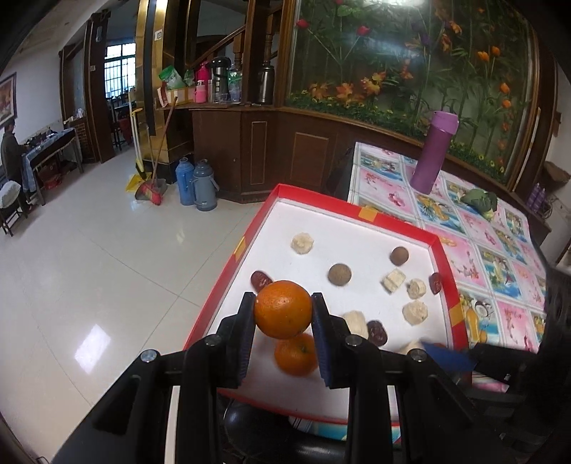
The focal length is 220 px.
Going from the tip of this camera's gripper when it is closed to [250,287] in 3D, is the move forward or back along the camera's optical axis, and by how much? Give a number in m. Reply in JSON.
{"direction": "forward", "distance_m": 0.074}

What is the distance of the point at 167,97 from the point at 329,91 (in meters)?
1.221

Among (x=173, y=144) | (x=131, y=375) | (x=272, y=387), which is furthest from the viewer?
(x=173, y=144)

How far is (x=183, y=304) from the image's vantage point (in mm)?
1005

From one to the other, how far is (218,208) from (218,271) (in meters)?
0.600

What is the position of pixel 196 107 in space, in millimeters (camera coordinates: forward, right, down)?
(1229, -598, -923)

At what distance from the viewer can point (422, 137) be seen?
1088mm

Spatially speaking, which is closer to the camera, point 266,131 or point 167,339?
point 167,339

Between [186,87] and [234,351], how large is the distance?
188.2cm

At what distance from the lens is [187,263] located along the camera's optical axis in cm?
120.5

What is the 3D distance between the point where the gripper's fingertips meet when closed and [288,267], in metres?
0.099

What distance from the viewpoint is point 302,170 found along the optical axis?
1483 millimetres

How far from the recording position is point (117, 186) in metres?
1.790

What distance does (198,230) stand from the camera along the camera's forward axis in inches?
55.64

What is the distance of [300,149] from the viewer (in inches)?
54.54

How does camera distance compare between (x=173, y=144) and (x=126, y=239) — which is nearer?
(x=126, y=239)

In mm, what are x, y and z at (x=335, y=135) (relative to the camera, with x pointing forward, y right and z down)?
(1245, 326, -664)

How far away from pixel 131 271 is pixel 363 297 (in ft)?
4.396

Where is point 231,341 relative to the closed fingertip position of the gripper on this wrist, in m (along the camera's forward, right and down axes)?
(-0.052, -0.020, 0.004)

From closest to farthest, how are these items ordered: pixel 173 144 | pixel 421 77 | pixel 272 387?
pixel 272 387
pixel 421 77
pixel 173 144

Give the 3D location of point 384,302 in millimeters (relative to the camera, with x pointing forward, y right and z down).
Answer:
(211, 108, 65)

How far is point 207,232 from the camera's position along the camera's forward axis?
1403mm

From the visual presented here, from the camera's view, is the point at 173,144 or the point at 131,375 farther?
the point at 173,144

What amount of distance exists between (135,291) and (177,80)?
1.519 m

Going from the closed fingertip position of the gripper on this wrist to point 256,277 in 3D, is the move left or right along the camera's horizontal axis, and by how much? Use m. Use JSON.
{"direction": "left", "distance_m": 0.024}

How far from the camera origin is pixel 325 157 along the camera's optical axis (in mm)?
1364

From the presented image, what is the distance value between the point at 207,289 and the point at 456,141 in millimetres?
1794
